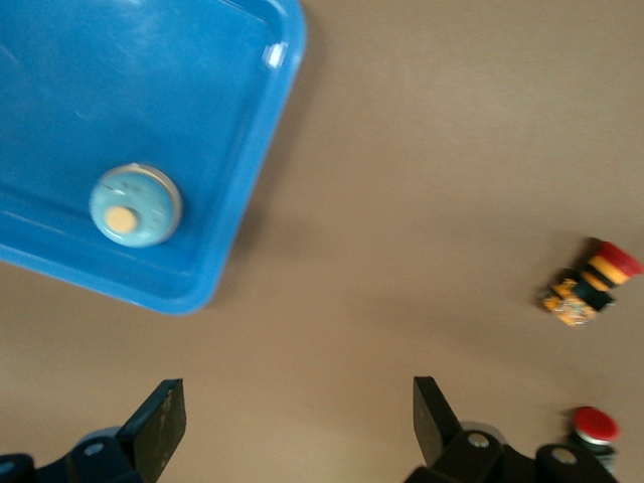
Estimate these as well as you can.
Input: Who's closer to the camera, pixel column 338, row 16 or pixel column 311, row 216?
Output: pixel column 338, row 16
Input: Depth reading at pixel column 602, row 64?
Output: around 29.8 centimetres
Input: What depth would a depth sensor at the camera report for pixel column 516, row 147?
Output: around 31.8 centimetres
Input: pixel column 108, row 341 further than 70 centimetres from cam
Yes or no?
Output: no
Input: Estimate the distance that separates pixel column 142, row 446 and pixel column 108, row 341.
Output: around 29.8 centimetres
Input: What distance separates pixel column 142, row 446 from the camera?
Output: around 11.5 centimetres
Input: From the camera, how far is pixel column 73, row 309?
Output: around 35.6 centimetres
